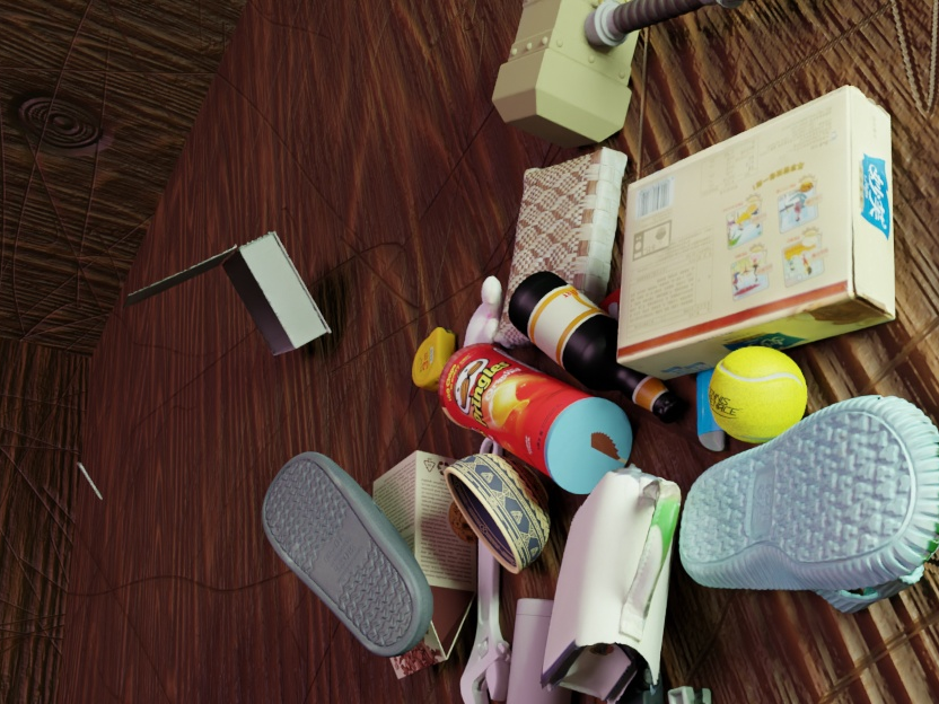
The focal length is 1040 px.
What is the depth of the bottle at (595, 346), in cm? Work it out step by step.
Edge pixels: (518, 283), (680, 417)
Physical size across the view ~ 17.4 cm
Apparent size = sqrt((680 - 518)**2 + (417 - 283)**2) = 210 px
Distance from the camera = focal length * physical size / apparent size = 1040 * 17.4 / 210 = 86.2 cm
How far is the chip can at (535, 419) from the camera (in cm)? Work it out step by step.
Edge pixels: (441, 373), (626, 463)
Physical size across the view ~ 18.5 cm
Apparent size = sqrt((626 - 441)**2 + (463 - 373)**2) = 206 px
Distance from the camera = focal length * physical size / apparent size = 1040 * 18.5 / 206 = 93.4 cm
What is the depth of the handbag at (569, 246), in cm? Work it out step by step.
Edge pixels: (623, 153), (501, 343)
Physical size across the view ~ 21.5 cm
Apparent size = sqrt((623 - 501)**2 + (343 - 153)**2) = 226 px
Distance from the camera = focal length * physical size / apparent size = 1040 * 21.5 / 226 = 98.9 cm
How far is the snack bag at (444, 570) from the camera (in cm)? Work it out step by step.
Edge pixels: (418, 449), (441, 663)
Physical size across the view ~ 21.7 cm
Apparent size = sqrt((441 - 418)**2 + (663 - 449)**2) = 215 px
Distance from the camera = focal length * physical size / apparent size = 1040 * 21.7 / 215 = 105.0 cm
